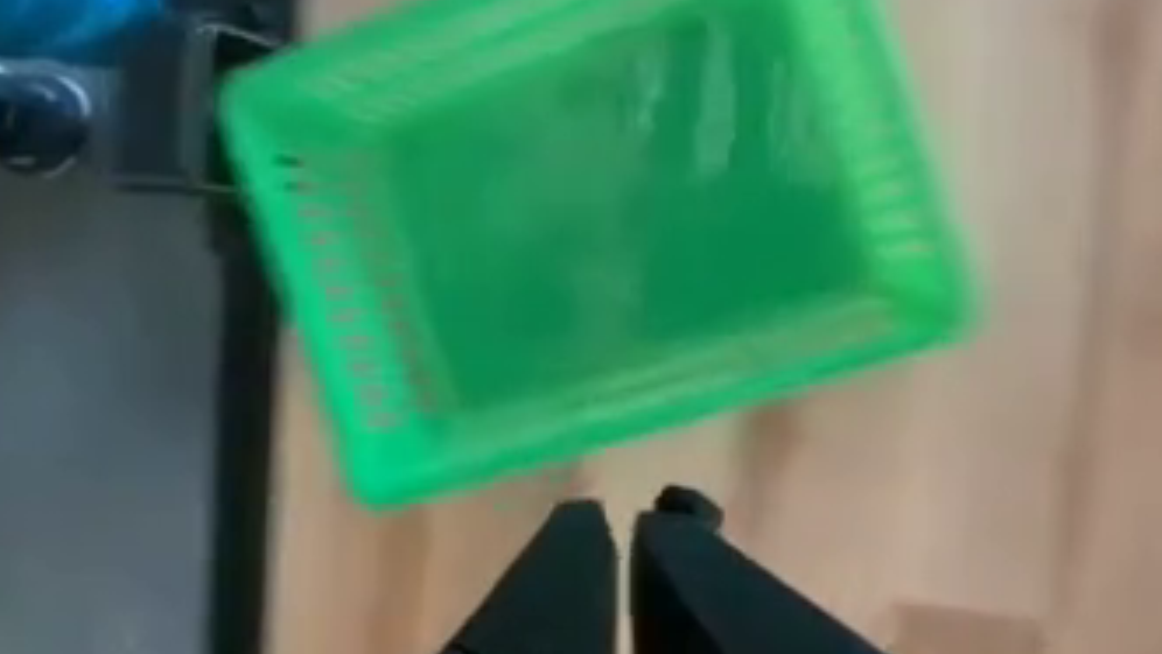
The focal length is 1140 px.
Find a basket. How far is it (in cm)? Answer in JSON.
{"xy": [596, 176], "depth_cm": 31.2}
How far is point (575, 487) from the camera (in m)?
0.324
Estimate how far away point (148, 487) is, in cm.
128.5
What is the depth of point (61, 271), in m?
1.290
